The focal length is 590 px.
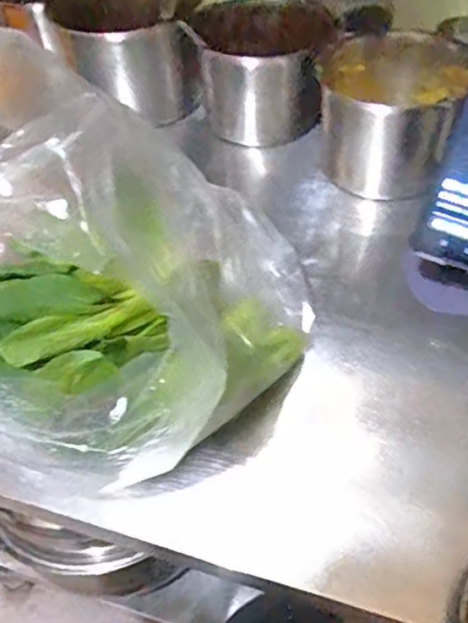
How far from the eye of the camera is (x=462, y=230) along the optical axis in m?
0.404

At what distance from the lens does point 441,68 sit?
1.796ft

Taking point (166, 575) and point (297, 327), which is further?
point (166, 575)

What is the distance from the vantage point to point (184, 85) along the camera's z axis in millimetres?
613

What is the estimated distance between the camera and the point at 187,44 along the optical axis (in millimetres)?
567

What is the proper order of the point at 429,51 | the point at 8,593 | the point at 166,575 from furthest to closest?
the point at 8,593 → the point at 166,575 → the point at 429,51

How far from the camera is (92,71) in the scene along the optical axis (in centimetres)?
63.0

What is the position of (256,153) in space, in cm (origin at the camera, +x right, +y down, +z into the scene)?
(2.4, -17.0, 63.9)

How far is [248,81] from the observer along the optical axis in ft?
1.889

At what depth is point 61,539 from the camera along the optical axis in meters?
0.725

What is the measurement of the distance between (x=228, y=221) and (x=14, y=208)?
8.20 inches

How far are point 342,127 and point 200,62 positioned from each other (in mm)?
163

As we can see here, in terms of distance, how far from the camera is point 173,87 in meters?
0.617

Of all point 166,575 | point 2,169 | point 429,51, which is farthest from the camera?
point 166,575

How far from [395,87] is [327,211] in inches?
5.05

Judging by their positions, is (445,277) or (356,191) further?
(356,191)

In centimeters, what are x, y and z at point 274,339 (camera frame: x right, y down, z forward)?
(2.7, 1.9, 39.2)

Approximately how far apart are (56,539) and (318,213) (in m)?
0.508

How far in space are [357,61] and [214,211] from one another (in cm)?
23.6

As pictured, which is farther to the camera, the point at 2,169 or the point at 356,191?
the point at 356,191

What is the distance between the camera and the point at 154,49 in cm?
57.7

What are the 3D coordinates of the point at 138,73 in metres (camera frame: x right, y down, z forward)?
(-0.097, -0.242, 0.604)

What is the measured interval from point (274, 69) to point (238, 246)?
227 millimetres
